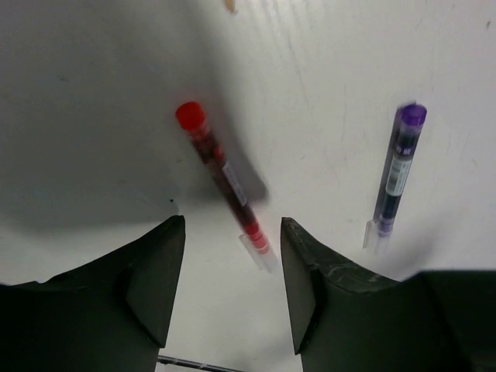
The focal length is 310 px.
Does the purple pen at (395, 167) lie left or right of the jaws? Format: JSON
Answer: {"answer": "right"}
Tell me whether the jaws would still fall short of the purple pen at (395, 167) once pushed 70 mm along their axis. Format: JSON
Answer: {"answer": false}
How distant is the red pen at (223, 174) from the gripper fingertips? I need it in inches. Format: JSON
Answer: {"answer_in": 1.2}
